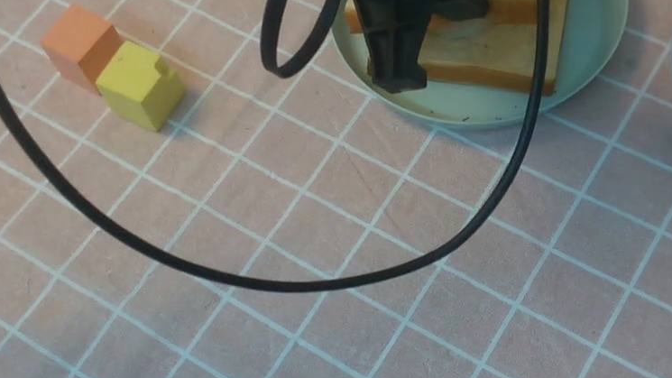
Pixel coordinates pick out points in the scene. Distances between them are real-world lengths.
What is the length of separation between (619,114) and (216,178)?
0.251 m

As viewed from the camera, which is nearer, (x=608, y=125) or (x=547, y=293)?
(x=547, y=293)

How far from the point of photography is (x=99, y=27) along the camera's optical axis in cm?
53.0

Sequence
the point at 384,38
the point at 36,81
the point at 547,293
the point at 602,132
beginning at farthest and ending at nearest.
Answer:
1. the point at 36,81
2. the point at 602,132
3. the point at 547,293
4. the point at 384,38

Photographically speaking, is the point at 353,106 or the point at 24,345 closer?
the point at 24,345

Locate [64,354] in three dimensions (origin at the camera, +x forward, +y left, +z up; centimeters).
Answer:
(46.9, 15.6, -9.6)

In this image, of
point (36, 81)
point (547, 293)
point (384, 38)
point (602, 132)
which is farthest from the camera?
point (36, 81)

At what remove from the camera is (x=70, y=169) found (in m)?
0.530

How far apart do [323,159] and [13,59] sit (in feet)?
0.770

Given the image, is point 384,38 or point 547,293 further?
point 547,293

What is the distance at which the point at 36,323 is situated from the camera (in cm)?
48.0

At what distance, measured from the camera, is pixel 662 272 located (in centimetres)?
45.2

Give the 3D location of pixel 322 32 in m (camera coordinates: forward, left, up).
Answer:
(0.407, 0.007, 0.076)

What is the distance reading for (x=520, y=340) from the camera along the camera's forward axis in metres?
0.442

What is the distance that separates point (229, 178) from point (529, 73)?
19.4 cm

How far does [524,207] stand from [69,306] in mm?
275

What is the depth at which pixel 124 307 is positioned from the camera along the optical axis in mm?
479

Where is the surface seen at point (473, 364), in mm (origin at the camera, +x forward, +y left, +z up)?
(439, -75, -95)

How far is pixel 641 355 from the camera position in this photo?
0.431 m

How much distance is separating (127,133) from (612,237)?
308 mm

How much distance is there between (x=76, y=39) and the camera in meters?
0.529

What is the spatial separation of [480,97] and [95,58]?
0.802ft

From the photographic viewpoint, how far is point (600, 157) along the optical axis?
0.490 m
